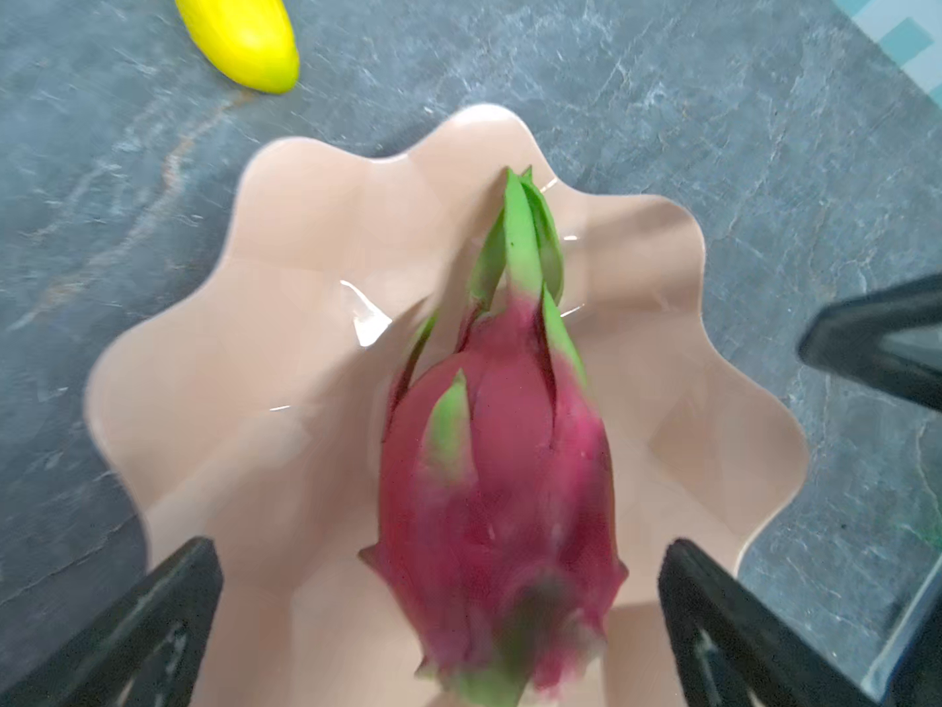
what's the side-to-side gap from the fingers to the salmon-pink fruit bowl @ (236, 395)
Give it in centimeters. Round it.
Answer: left by 8
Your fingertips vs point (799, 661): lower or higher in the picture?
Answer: higher
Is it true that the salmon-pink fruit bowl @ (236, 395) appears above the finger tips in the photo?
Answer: yes
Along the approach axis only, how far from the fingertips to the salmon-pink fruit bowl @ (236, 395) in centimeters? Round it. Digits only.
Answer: 9
